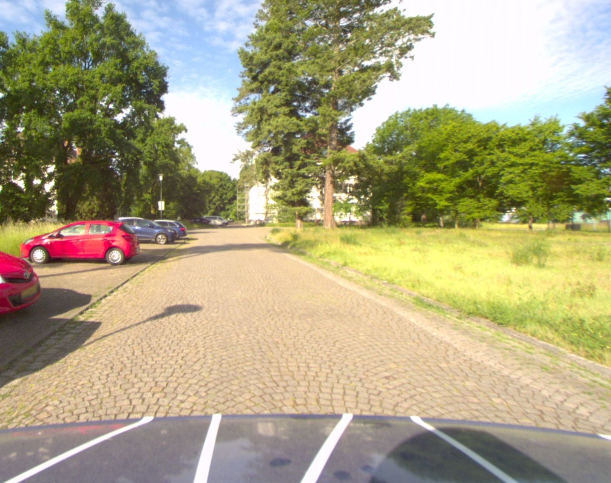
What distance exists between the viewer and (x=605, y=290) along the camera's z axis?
9868mm

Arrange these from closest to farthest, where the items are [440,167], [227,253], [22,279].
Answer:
[22,279], [227,253], [440,167]

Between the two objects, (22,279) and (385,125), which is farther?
(385,125)

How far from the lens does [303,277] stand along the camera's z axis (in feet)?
36.1

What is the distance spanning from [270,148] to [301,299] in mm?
36458

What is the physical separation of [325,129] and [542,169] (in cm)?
1736

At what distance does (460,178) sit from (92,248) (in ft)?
122

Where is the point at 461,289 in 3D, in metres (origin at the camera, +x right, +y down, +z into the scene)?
(3.12, 0.99, 9.25)

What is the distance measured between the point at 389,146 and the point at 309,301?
55533 mm

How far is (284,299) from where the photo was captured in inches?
316

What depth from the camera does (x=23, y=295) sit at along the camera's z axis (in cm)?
520

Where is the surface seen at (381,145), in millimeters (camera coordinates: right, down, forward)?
(10379, -14410, 61294)

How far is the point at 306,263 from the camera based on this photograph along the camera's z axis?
15.1m

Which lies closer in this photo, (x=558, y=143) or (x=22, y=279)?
(x=22, y=279)

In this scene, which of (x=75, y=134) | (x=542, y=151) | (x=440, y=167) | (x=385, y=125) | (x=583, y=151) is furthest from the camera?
(x=385, y=125)

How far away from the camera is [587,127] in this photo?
3216 centimetres

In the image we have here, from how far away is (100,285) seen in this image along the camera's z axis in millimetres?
8956

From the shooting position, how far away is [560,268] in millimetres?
13504

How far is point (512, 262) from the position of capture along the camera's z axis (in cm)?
1395

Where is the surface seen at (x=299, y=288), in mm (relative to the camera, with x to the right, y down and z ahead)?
(-248, 1092, 9370)

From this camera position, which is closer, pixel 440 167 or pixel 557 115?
pixel 557 115

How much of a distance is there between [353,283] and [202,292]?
4.18 meters

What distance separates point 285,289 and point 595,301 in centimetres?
555
